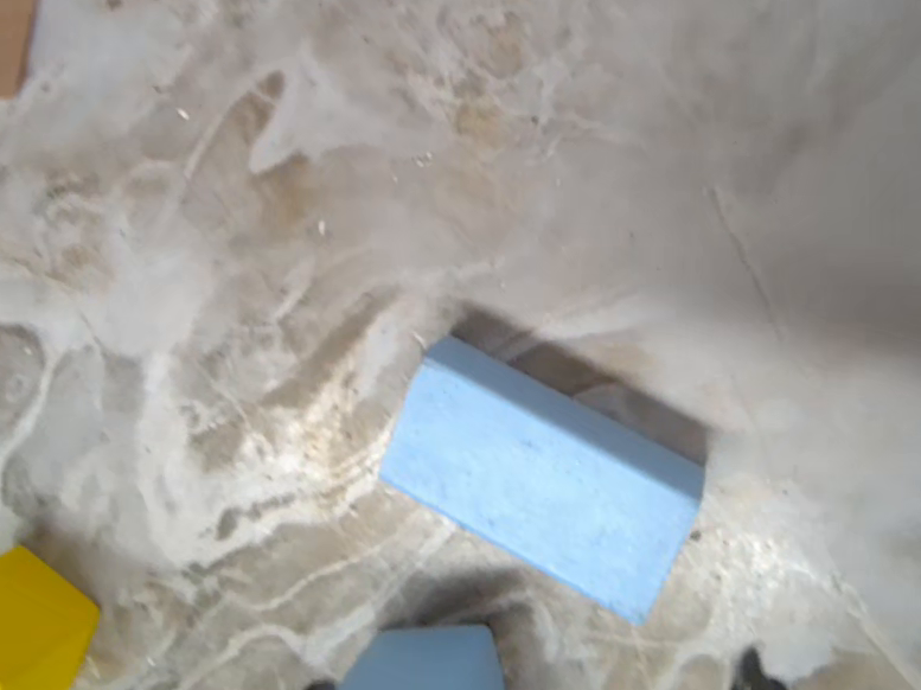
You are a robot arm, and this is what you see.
Prompt: Give me the longest visible dimension of the blue block located at (550, 479).
Response: around 59 millimetres

Prompt: Edge to edge, how wide is the blue block located at (550, 479)?
Response: around 31 millimetres

